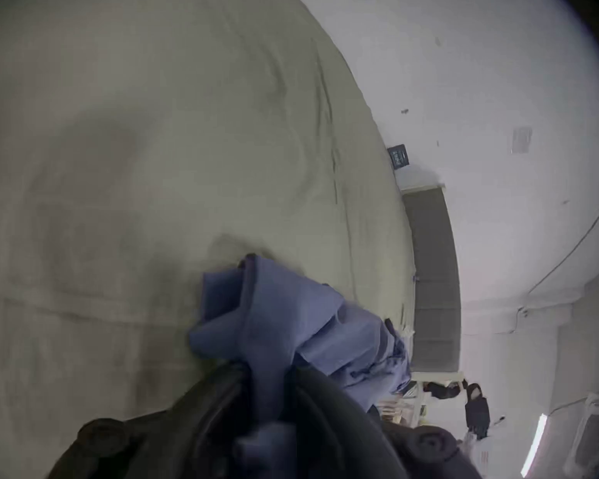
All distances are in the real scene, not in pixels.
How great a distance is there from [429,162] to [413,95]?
49.4 centimetres

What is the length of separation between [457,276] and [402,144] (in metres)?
0.805

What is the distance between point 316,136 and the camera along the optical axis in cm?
24.0

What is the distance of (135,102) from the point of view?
7.0 cm

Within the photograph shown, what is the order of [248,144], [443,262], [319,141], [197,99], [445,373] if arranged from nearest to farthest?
[197,99] < [248,144] < [319,141] < [445,373] < [443,262]

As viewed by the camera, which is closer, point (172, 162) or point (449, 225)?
point (172, 162)

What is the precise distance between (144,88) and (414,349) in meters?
1.250

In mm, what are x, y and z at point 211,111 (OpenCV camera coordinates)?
(-50, -78, 111)

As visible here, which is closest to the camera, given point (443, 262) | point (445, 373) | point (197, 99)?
point (197, 99)

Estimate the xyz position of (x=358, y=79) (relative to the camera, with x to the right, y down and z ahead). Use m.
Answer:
(0.306, -0.771, 0.867)

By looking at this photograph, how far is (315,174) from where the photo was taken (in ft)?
0.730

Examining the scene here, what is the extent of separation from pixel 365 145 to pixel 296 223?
0.466 m

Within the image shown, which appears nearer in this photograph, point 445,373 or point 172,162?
point 172,162

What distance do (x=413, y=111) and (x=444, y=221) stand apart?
26.05 inches

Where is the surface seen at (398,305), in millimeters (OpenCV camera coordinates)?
(339, 215, 678)

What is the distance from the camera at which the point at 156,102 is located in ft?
0.263

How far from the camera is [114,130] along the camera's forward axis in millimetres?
63

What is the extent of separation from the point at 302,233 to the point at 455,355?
3.812ft

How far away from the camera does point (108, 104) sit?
5.9 cm

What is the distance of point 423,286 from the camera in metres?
1.064

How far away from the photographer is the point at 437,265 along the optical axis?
1082mm

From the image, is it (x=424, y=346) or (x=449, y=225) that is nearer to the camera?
(x=424, y=346)

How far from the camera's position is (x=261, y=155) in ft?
0.488
